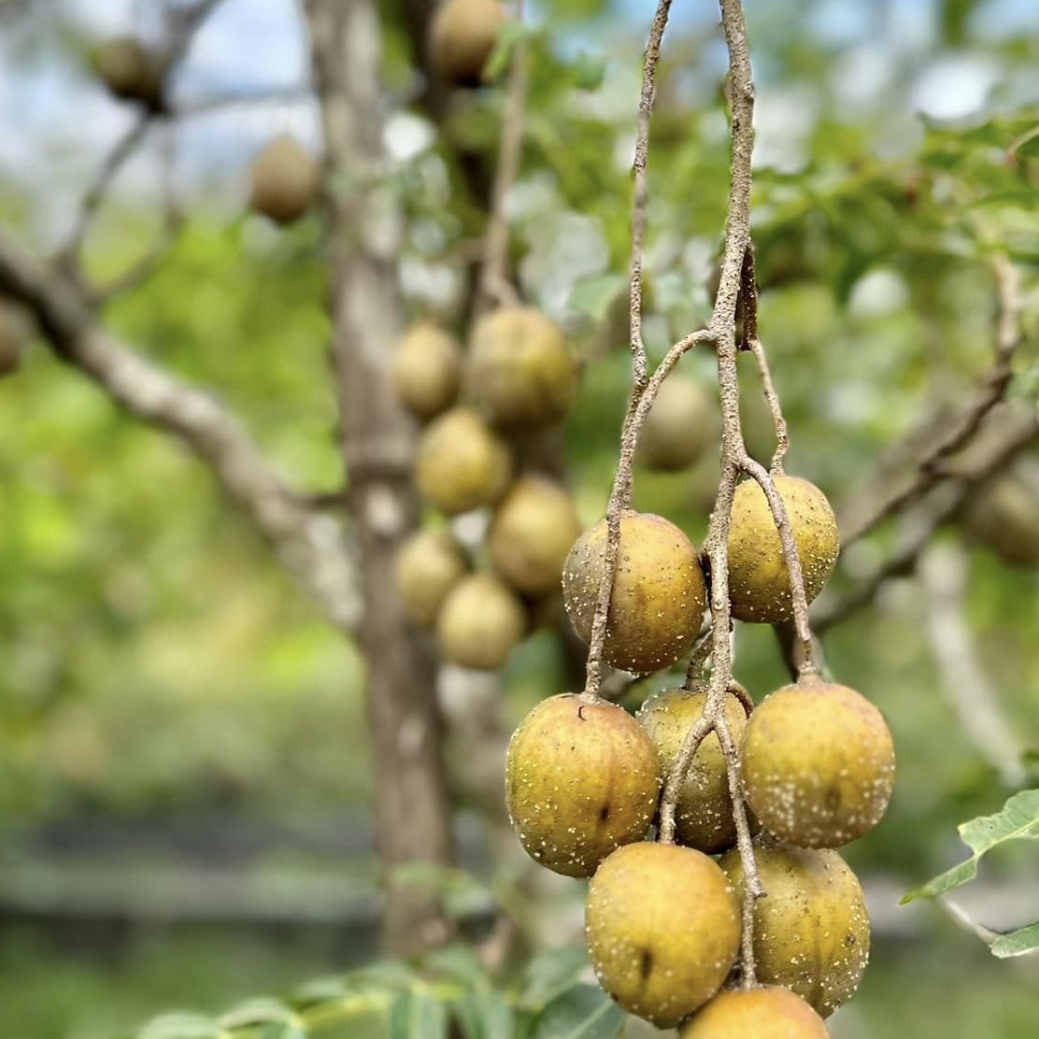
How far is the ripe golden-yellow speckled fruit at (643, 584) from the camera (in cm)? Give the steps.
Opposite edges: (634, 511), (634, 675)
True span ≈ 6.2 cm
Span in pixels = 675 - 511 = 164 px
Focal length ≈ 1540 px
Depth = focal length · true span / span in pixels = 1540 · 6.2 / 164 = 58.2 cm
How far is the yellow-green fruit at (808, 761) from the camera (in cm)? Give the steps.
Opposite edges: (811, 673), (811, 850)
True span ≈ 6.0 cm
Span in pixels = 850 - 673 = 177 px
Depth = focal length · true span / span in pixels = 1540 · 6.0 / 177 = 52.2 cm
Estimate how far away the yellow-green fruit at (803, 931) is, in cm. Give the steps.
Opposite edges: (822, 850), (822, 1019)
True span ≈ 6.1 cm
Span in pixels = 1019 - 850 = 169 px
Depth = focal length · true span / span in pixels = 1540 · 6.1 / 169 = 55.6 cm
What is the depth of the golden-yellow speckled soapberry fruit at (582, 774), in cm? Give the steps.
Opposite edges: (582, 694), (582, 878)
True span ≈ 6.7 cm
Span in pixels = 878 - 694 = 184 px
Depth = focal length · true span / span in pixels = 1540 · 6.7 / 184 = 56.1 cm
